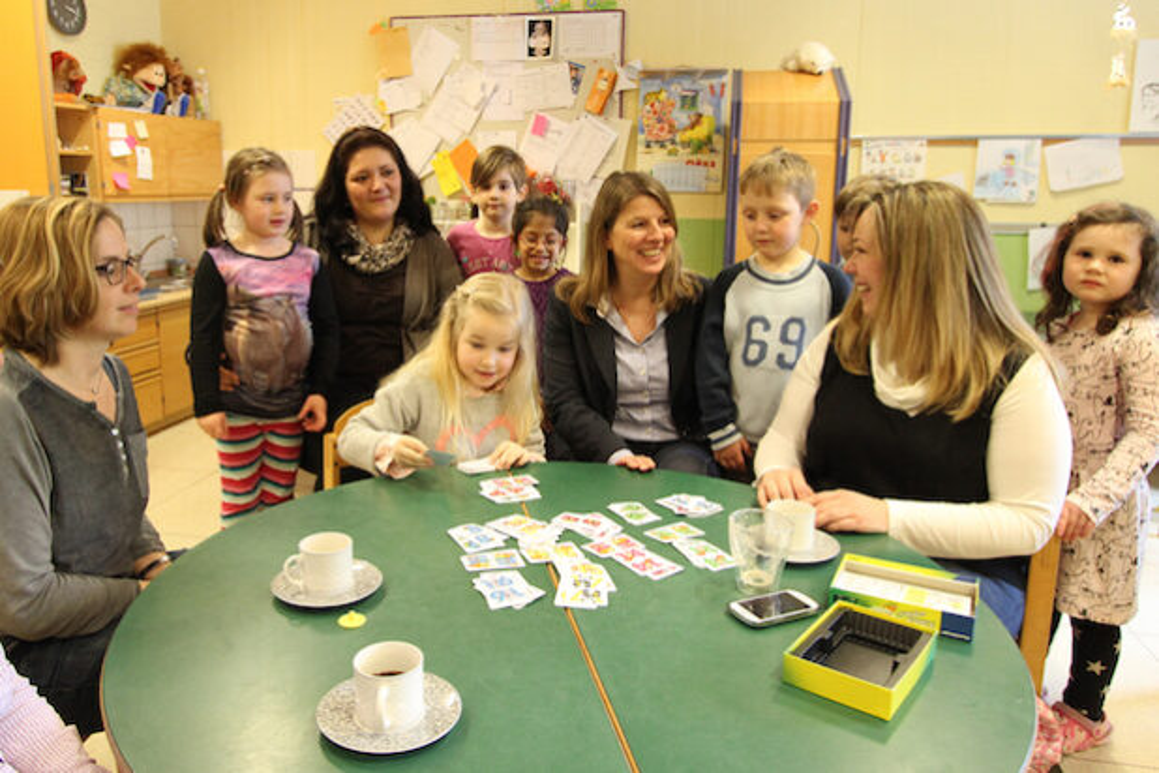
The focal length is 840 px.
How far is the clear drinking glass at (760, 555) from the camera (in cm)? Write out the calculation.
Endpoints: (759, 507), (759, 592)
Real size: about 14.0 cm
Apparent size = 592 - 507 = 85 px
Depth = focal length * real size / apparent size = 840 * 14.0 / 85 = 138.4 cm
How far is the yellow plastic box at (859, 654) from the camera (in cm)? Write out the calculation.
Endpoints: (799, 636), (921, 680)
Real size: about 17.9 cm
Apparent size = sqrt((921 - 799)^2 + (680 - 636)^2) = 130 px
Depth = focal length * real size / apparent size = 840 * 17.9 / 130 = 115.7 cm
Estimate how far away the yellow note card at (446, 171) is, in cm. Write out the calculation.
Endpoints: (437, 152), (455, 194)
Real size: about 28.7 cm
Apparent size = sqrt((455 - 437)^2 + (194 - 152)^2) = 46 px
Depth = focal length * real size / apparent size = 840 * 28.7 / 46 = 524.1 cm
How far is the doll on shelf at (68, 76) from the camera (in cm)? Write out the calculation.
Endpoints: (68, 52), (68, 97)
Real size: about 24.4 cm
Apparent size = 97 - 52 = 45 px
Depth = focal length * real size / apparent size = 840 * 24.4 / 45 = 455.5 cm
